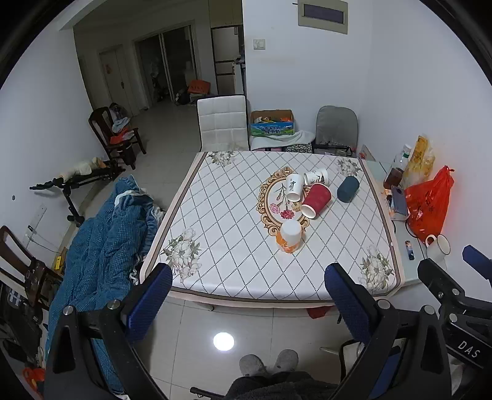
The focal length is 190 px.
- Planning a pinch grasp on the red cup: how wide is it?
- 0.074 m.
- Do you think the blue quilted cover or the red cup is closer to the camera?
- The red cup.
